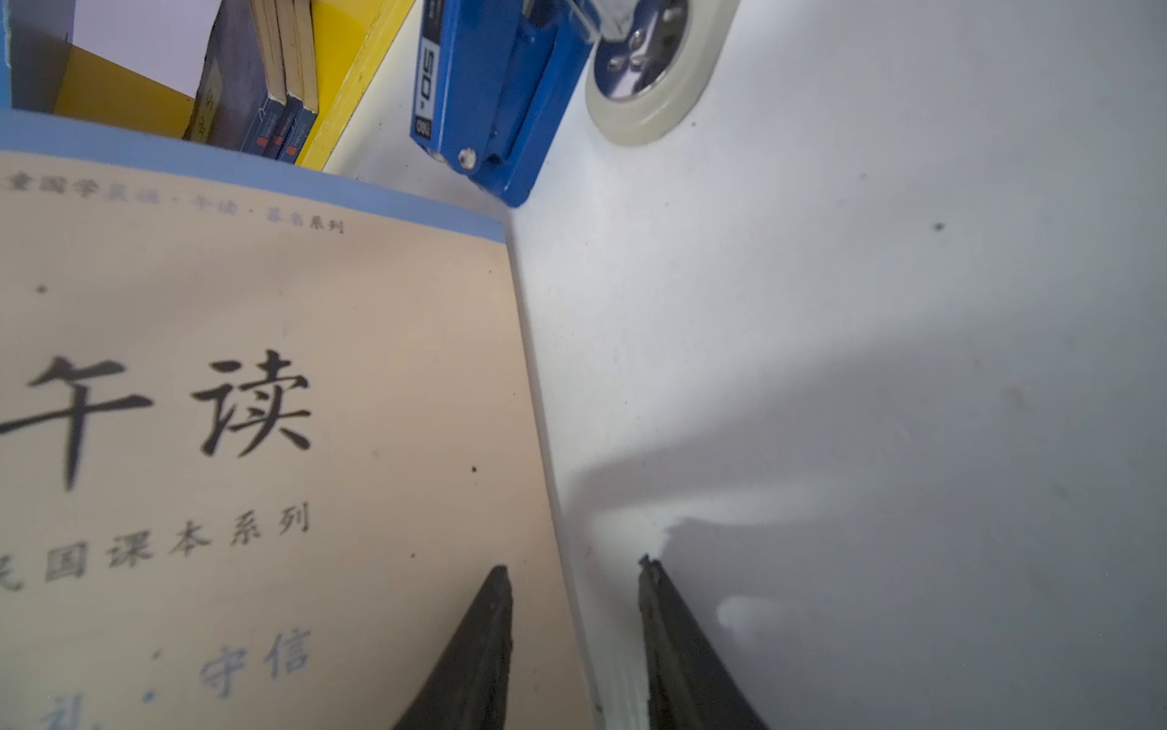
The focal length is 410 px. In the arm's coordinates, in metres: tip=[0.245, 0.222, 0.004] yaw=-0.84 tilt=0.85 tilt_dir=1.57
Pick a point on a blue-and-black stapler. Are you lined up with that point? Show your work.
Blue-and-black stapler: at (493, 95)
Going straight down, the gripper lands at: (603, 574)
Error right in the picture ≈ -0.036 m
Error up in the picture ≈ 0.129 m
Picture right, in the arm's axes = (cos(yaw), sin(yaw)) = (cos(-0.84), sin(-0.84)) = (0.667, -0.745)
Picture up, in the arm's axes = (-sin(yaw), cos(yaw)) = (0.745, 0.667)
Move = error right × picture right + error up × picture up = -0.036 × (0.667, -0.745) + 0.129 × (0.745, 0.667) = (0.072, 0.113) m
Target = tip + move = (0.245, 0.222) + (0.072, 0.113) = (0.317, 0.335) m
Length of the move = √(0.072² + 0.113²) = 0.134 m
Lined up (within 0.02 m)? 0.134 ≥ 0.02, so no
